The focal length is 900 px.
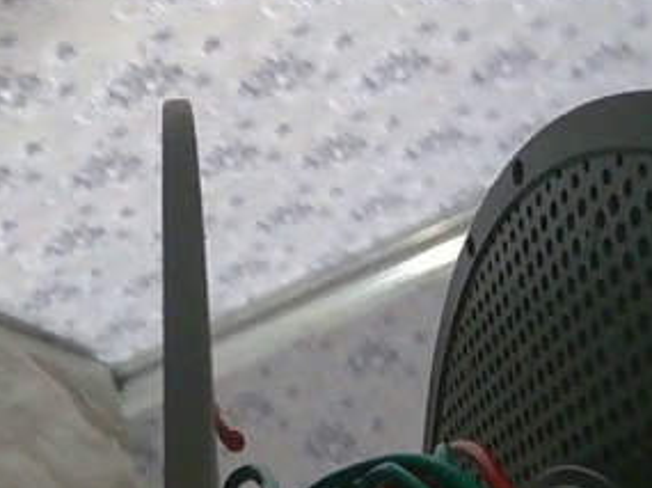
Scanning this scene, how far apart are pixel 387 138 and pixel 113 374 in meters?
0.381

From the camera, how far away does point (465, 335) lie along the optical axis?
0.182 m

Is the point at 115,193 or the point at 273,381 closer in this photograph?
the point at 115,193

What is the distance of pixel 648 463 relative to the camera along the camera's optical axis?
0.412 feet

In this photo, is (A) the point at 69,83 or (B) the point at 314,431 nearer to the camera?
(A) the point at 69,83

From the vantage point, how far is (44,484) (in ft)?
2.127

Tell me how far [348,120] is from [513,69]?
0.122m

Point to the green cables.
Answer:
(406, 468)

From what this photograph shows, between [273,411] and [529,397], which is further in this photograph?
[273,411]

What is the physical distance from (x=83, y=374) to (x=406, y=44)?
0.407m

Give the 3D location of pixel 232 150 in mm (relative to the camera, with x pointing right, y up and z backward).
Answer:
(-66, 65, -627)

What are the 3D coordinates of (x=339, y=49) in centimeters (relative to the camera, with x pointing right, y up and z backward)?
(0.7, 12.0, -57.3)

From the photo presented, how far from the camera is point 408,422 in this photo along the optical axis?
817 mm

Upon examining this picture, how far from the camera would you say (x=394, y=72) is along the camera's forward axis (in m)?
0.617

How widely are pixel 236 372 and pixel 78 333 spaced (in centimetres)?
16.9

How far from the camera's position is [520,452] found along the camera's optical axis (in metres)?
0.161

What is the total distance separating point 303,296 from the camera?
85.9 centimetres

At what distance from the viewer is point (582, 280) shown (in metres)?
0.142
